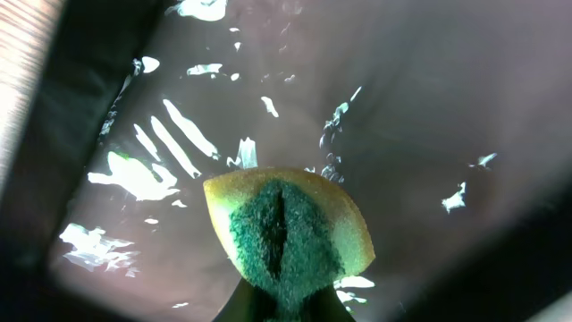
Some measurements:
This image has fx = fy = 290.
please estimate depth for point (500, 112)
Use centimeters. A rough figure will do. 11 cm
which is nearer, point (364, 165) or point (324, 191) Point (324, 191)
Measure the straight-line distance from point (324, 191) to point (353, 126). Use centimeters. A rough figure will do. 5 cm
Please report the distance between the lens and point (77, 241). Use centimeters. A rough figure will do. 15 cm
